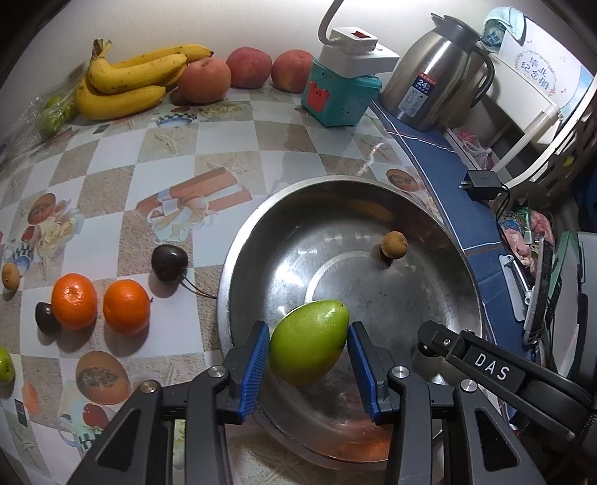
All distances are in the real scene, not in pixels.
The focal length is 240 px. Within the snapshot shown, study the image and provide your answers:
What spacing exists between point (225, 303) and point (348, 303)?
97 mm

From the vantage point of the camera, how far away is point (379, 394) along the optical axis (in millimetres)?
61

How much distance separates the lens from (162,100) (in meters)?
0.254

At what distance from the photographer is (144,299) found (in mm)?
120

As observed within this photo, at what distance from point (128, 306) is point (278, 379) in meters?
0.105

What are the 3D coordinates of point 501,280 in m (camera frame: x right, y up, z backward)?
(0.307, -0.048, -0.255)

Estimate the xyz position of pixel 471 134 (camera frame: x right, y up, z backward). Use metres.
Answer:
(0.432, 0.290, -0.436)

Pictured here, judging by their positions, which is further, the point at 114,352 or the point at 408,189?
the point at 408,189

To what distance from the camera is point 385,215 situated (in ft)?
0.710

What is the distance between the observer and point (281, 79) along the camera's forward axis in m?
0.303

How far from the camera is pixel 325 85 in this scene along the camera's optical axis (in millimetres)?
250

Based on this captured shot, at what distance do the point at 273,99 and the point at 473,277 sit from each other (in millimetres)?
343

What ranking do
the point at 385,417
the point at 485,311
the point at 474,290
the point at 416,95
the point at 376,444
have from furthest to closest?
the point at 416,95 > the point at 485,311 > the point at 474,290 > the point at 376,444 > the point at 385,417

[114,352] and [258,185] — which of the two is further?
[258,185]

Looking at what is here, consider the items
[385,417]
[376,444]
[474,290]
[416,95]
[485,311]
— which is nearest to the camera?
[385,417]

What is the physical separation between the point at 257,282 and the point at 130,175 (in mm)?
170

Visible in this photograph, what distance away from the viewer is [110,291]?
0.361ft

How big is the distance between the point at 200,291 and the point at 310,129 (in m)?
0.234

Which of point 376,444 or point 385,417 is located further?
point 376,444

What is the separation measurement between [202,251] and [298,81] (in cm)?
29.9

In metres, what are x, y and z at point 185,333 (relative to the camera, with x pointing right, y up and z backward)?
(-0.077, -0.059, -0.137)

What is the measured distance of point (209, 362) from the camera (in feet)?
0.433

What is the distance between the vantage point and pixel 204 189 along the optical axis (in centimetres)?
19.4
